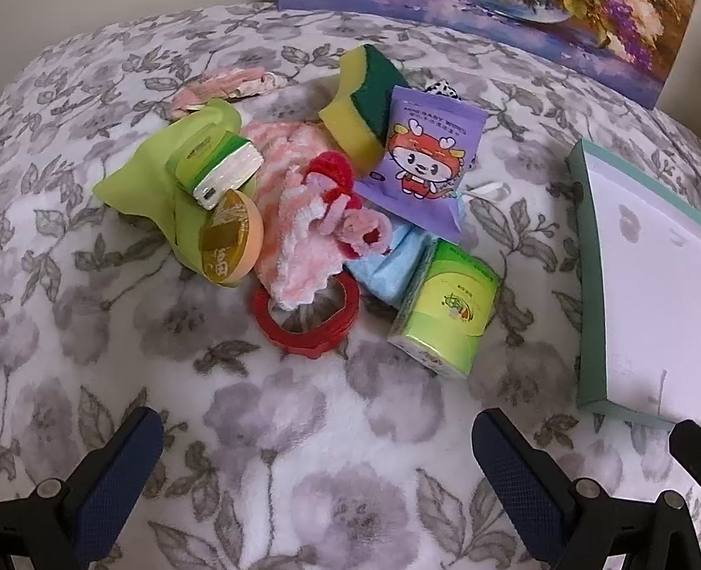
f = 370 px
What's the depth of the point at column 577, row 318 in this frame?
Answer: 22.0 centimeters
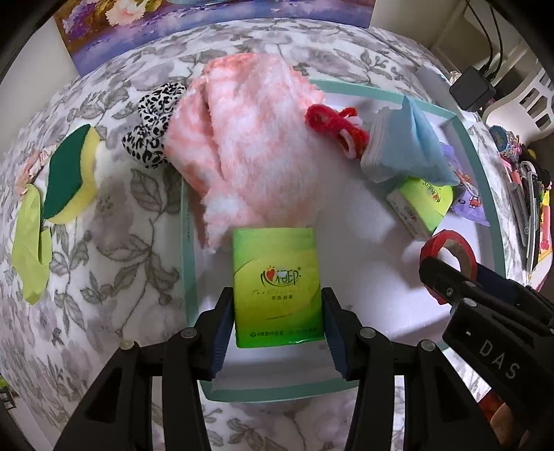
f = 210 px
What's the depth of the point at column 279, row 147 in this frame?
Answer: 12.0 centimeters
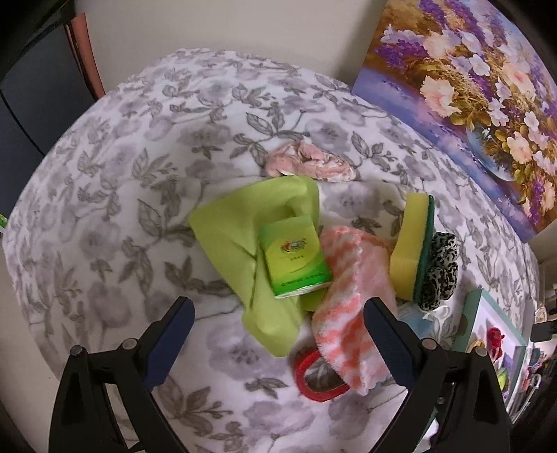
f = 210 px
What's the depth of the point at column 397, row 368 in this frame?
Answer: 6.8 centimeters
